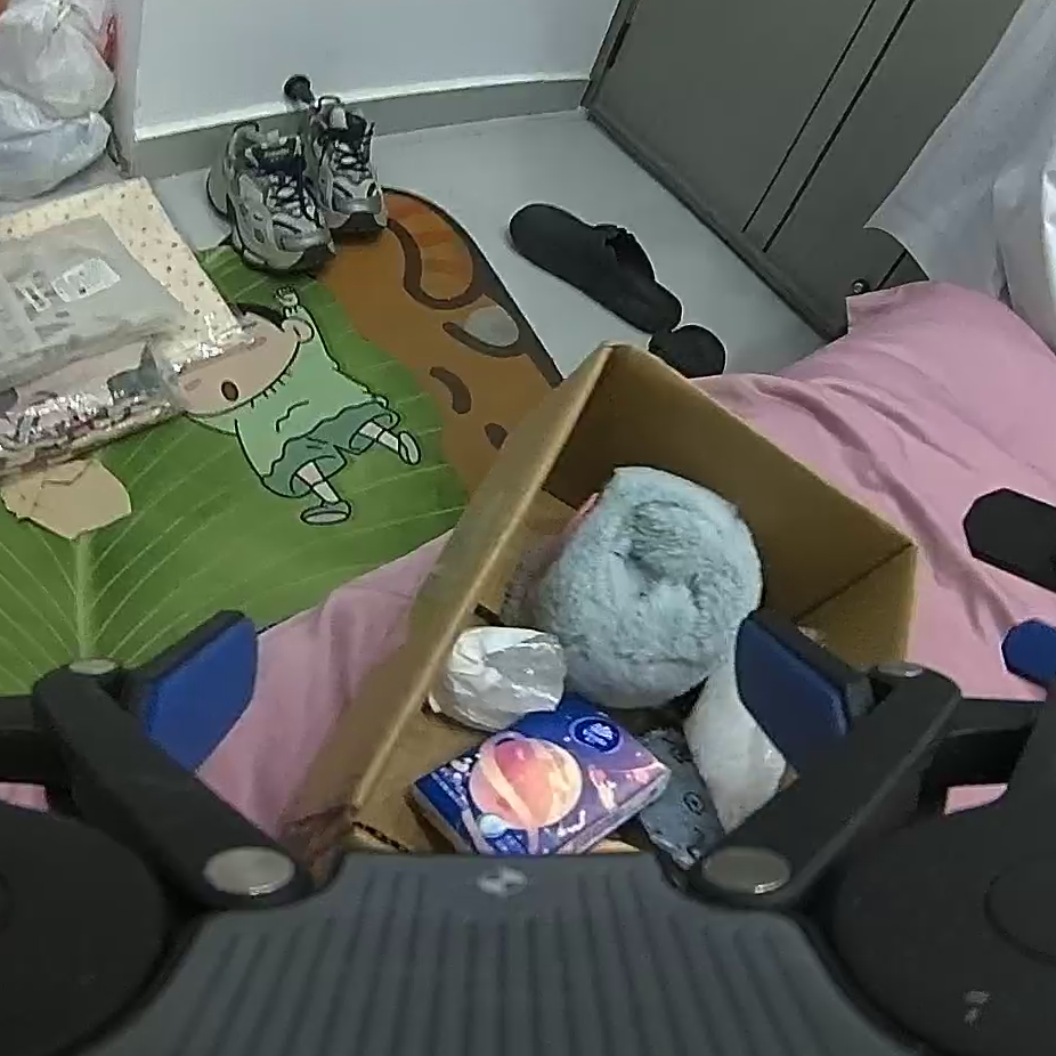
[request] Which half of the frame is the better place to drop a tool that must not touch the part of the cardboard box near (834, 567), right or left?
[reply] left
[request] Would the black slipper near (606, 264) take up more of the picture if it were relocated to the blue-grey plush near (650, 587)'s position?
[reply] yes
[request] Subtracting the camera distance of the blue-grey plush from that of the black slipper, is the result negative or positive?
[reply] positive
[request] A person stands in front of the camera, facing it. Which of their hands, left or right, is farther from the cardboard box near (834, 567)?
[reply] right
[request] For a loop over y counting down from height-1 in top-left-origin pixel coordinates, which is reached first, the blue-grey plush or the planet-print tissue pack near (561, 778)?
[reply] the planet-print tissue pack
